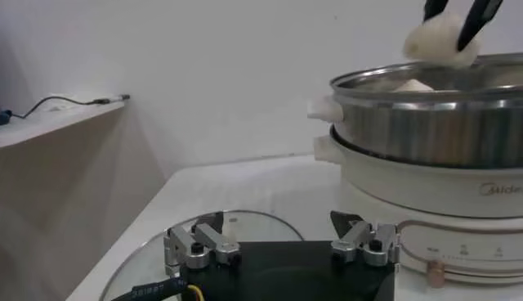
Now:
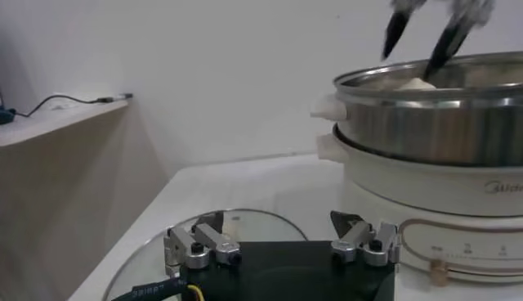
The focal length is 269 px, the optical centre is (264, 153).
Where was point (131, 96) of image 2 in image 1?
[129, 97]
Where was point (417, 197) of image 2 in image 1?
[413, 199]
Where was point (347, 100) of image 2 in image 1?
[344, 101]
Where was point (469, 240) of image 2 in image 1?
[465, 241]
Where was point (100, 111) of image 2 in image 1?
[97, 112]
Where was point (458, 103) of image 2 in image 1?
[454, 105]
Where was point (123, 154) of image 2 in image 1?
[121, 156]
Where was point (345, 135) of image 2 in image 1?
[342, 136]
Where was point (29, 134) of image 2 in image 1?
[25, 135]
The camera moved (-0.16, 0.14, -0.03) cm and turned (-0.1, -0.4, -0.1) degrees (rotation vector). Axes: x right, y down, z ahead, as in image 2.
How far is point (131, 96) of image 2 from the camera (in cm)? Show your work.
Same point in image 1: (129, 97)
Lens distortion: small
With the camera's turn undone = (129, 97) rotated by (0.1, 0.4, 0.1) degrees = (131, 96)
Disparity in x = 131 - 131 = 0 px, too small to triangulate
Depth: about 70.9 cm
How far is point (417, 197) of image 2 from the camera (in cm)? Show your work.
Same point in image 1: (413, 199)
Lens distortion: small
With the camera's turn undone = (413, 199) rotated by (0.1, 0.4, 0.1) degrees = (415, 199)
Disparity in x = 415 - 417 = -2 px, too small to triangulate
Depth: about 28.8 cm
